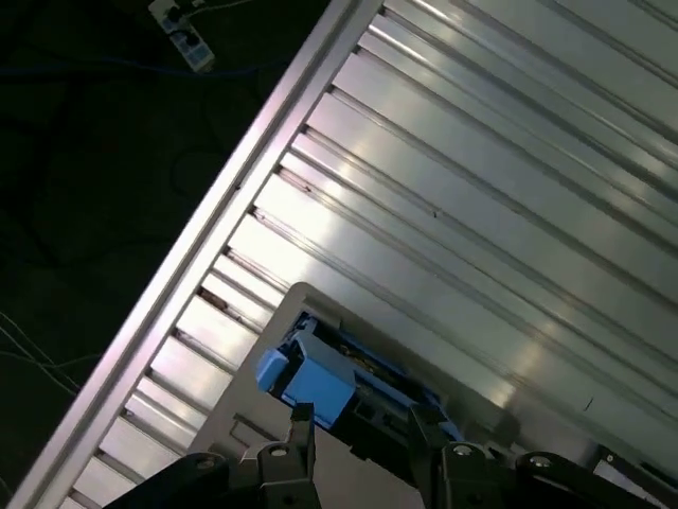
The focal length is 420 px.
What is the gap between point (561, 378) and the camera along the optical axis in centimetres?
34.1

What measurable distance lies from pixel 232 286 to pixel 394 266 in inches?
5.30

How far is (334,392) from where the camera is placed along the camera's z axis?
0.607ft

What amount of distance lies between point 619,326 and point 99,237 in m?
1.253

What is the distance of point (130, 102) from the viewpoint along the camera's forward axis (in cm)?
119.0

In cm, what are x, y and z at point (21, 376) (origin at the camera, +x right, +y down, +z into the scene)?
(-90.9, 33.5, 119.6)

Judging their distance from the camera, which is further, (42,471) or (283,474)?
(42,471)

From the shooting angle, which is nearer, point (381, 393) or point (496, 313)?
point (381, 393)

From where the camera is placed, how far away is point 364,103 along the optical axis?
13.70 inches

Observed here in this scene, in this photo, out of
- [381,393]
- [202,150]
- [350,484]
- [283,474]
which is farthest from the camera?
[202,150]

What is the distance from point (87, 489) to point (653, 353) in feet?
1.581

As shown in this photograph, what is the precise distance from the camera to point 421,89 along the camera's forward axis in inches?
13.72

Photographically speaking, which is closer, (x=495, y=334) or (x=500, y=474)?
(x=500, y=474)

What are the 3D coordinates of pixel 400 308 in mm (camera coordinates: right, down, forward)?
(52, 39, 346)

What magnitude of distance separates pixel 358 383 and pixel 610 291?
25.4cm

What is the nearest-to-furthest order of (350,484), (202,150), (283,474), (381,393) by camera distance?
(283,474)
(381,393)
(350,484)
(202,150)

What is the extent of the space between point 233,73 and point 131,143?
0.352m

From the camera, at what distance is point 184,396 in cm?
34.7

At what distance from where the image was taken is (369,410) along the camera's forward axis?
189 millimetres

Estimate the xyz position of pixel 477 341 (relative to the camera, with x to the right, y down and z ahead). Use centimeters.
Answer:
(11.5, 6.6, 34.3)

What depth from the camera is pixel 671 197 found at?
1.123ft

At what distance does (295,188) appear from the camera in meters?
0.348

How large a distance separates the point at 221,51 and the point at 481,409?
3.924 ft
